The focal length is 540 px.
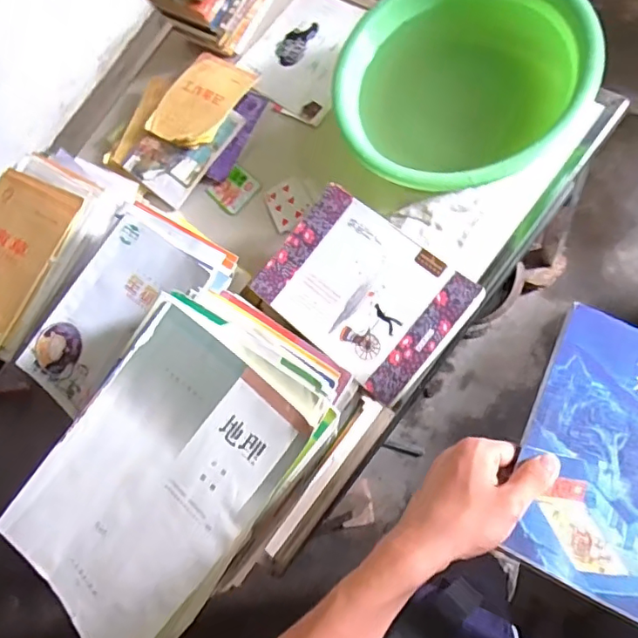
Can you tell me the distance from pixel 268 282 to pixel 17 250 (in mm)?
436

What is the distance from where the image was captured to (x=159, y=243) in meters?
0.697

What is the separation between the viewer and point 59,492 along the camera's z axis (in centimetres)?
54.3

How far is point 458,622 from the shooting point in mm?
507

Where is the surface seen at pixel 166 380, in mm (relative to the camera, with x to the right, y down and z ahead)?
(-152, 61, 539)

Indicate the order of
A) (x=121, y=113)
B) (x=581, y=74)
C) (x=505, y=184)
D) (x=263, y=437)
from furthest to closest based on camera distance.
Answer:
(x=121, y=113)
(x=505, y=184)
(x=581, y=74)
(x=263, y=437)

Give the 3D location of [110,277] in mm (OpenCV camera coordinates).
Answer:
(-274, -54, 710)

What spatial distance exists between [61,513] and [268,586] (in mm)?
329

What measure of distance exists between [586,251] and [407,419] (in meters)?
0.572

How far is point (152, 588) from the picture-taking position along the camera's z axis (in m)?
0.487

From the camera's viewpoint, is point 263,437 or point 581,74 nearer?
point 263,437

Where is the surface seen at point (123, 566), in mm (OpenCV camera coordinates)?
(-182, 230, 504)

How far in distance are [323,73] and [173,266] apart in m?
0.441

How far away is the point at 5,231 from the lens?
2.711ft

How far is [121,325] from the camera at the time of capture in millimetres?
691

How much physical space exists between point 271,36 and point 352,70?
251 mm

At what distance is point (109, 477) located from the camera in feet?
1.759

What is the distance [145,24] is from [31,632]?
1.807 metres

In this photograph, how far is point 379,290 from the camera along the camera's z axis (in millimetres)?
623

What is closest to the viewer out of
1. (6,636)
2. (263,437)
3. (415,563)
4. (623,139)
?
(415,563)

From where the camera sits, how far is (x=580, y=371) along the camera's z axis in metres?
0.448

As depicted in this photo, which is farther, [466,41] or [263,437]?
[466,41]

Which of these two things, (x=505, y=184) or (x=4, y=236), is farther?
(x=4, y=236)
